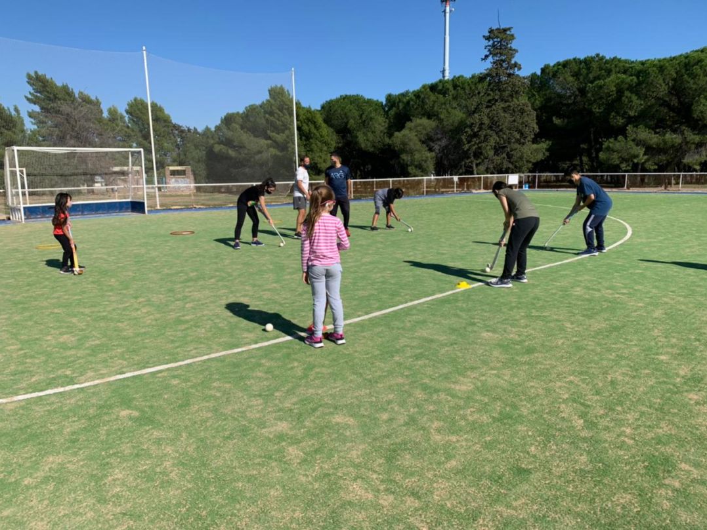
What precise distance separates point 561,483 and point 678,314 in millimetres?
4581

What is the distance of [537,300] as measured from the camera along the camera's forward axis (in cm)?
741

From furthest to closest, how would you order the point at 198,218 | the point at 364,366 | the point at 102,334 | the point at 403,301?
1. the point at 198,218
2. the point at 403,301
3. the point at 102,334
4. the point at 364,366

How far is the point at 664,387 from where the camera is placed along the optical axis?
14.6ft

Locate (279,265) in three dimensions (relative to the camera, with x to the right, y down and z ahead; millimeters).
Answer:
(-1485, 7, 10282)

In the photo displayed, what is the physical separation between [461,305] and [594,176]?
124ft

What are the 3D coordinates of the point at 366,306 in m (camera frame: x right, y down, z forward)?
(0.19, 0.59, 7.21)

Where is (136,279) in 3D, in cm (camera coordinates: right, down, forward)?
(-391, 27, 919)

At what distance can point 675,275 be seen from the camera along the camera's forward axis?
8934 millimetres

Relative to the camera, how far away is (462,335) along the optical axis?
19.5ft

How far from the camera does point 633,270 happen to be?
9.33 m

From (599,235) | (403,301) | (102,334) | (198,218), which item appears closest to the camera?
(102,334)

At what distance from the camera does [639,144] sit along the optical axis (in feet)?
148

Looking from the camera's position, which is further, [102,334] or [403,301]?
[403,301]

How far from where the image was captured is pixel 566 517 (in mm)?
2849

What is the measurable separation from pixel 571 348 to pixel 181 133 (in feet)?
100

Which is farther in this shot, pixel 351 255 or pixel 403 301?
pixel 351 255

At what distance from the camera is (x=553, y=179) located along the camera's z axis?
45990 mm

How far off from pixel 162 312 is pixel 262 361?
2.50m

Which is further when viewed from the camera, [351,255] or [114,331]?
[351,255]

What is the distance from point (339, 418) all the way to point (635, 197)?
31700mm

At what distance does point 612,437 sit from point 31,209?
2310 centimetres

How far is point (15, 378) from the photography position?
15.9 ft
